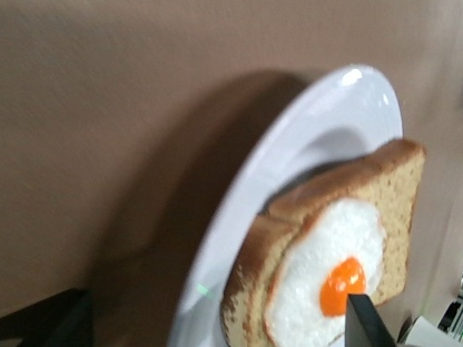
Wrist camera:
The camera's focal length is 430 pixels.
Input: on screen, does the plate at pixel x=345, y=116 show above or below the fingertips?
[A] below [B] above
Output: [B]
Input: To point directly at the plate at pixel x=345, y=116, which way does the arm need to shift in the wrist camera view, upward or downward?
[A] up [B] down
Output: [A]
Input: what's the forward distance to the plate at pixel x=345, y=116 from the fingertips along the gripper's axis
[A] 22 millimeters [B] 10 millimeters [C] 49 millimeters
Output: [C]
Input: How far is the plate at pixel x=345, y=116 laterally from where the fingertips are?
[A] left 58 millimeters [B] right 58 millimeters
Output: [B]
